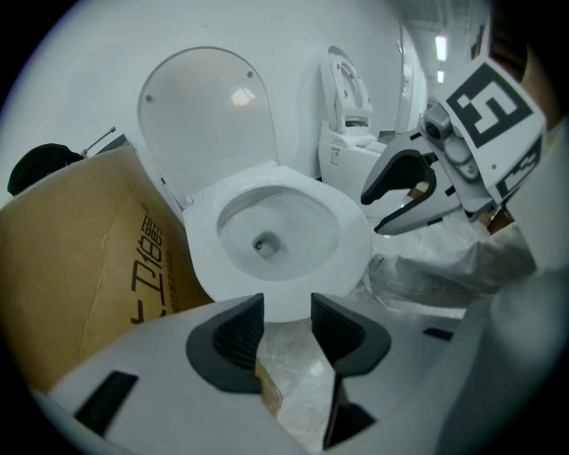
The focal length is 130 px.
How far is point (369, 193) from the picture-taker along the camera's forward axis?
156 mm

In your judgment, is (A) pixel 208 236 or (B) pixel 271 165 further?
(B) pixel 271 165

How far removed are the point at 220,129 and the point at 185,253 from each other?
0.399 meters

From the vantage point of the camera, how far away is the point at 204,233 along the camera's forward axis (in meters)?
0.263

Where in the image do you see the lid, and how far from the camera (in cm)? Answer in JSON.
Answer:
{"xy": [209, 116], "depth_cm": 26.3}

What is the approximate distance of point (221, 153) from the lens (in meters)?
0.334

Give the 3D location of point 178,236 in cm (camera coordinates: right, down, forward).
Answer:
(-38.3, 3.2, 40.4)

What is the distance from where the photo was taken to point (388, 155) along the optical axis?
0.132 metres

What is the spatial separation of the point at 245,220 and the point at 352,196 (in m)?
0.665

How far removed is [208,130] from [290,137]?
541 millimetres

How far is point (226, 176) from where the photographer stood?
1.233 ft

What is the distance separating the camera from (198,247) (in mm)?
239

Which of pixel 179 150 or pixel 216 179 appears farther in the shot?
pixel 216 179

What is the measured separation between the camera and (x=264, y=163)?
43.0cm

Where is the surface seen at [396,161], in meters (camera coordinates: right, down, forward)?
(0.131, -0.079, 0.123)

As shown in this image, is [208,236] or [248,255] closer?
[208,236]

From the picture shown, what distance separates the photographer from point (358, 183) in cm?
69.1

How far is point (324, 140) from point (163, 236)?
0.920 metres
